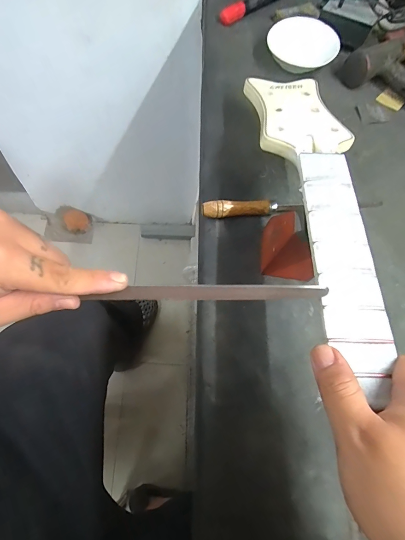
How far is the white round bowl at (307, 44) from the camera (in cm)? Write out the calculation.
Edge pixels: (266, 44), (340, 45)
Actual span ≈ 11.3 cm
Apparent span = √((340 - 266)² + (45 - 44)²) = 74 px
Focal length ≈ 290 px
Depth = focal length × actual span / apparent span = 290 × 11.3 / 74 = 44.3 cm
